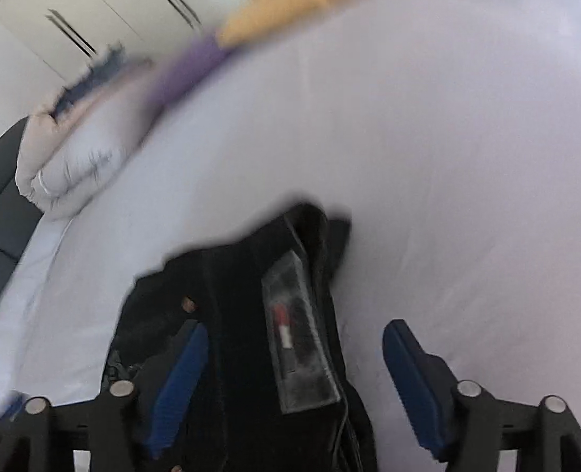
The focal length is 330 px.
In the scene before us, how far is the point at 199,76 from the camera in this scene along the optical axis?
90.4 centimetres

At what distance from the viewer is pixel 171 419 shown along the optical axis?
0.071 meters

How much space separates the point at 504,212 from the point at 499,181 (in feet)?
0.078

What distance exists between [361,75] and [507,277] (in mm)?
298

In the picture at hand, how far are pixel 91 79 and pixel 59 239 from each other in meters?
0.631

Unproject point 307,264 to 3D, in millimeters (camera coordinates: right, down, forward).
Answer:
(9, 15, 171)

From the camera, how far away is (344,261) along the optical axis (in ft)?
0.654

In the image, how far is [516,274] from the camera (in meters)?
0.129

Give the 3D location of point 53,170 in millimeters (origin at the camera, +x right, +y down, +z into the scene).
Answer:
(-818, -224, 884)

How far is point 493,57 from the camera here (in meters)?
0.227

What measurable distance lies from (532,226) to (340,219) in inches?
4.85

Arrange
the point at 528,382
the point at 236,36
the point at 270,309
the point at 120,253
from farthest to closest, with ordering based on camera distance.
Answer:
1. the point at 236,36
2. the point at 120,253
3. the point at 270,309
4. the point at 528,382

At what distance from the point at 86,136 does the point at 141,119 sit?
7.89 inches

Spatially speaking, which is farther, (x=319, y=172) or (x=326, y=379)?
(x=319, y=172)

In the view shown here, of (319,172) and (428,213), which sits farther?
(319,172)

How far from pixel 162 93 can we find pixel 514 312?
1106 mm

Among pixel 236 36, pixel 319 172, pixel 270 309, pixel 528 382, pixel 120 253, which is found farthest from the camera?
pixel 236 36

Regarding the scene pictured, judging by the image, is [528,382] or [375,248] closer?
[528,382]

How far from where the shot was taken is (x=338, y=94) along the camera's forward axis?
346mm

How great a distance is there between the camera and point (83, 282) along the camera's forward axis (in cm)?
56.9

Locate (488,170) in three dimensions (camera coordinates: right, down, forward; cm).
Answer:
(12.3, -4.1, 17.2)

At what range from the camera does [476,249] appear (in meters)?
0.150

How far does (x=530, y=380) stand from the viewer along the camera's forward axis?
98 mm
